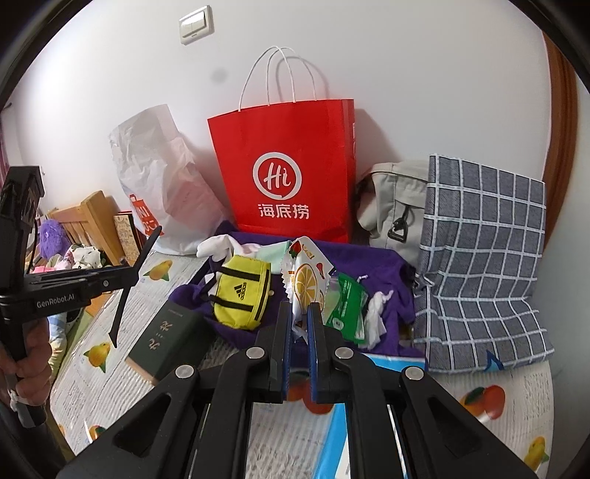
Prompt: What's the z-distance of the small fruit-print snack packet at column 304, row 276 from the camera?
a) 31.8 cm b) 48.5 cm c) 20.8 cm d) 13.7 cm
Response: d) 13.7 cm

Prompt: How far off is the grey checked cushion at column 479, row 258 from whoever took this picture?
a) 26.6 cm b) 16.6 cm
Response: a) 26.6 cm

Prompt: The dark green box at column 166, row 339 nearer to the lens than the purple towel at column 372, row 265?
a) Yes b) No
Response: a) Yes

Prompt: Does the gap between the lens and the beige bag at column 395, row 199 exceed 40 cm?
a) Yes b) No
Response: b) No

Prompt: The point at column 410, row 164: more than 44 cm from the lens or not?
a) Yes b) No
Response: b) No

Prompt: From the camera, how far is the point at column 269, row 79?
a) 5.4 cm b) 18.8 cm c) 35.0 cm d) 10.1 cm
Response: c) 35.0 cm

